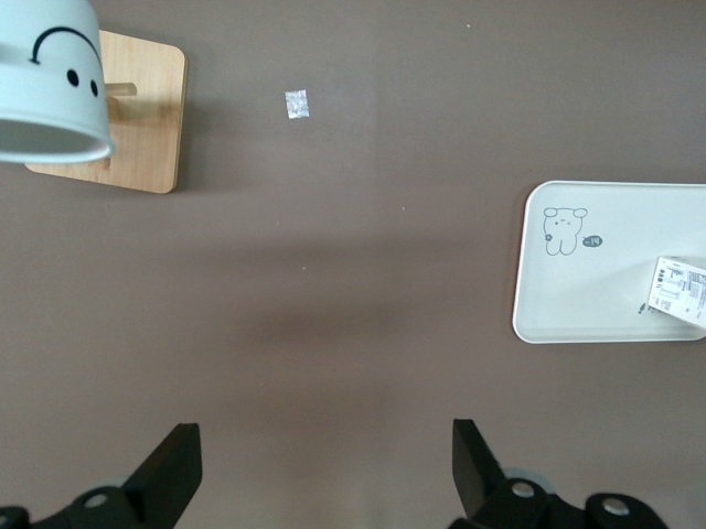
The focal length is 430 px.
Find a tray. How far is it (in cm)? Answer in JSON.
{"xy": [584, 287], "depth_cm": 57.7}
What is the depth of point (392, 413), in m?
0.596
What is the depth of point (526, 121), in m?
0.519
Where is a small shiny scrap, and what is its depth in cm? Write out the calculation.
Location: (297, 105)
Endpoints: (295, 90), (299, 118)
Apparent size = √((299 - 295)² + (118 - 90)²) = 28 px
Actual size ≈ 3.2 cm
Distance from the camera = focal length · actual size / apparent size = 430 · 3.2 / 28 = 49.1 cm
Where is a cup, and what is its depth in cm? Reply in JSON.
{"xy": [50, 83], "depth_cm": 21.6}
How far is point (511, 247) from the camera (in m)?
0.555
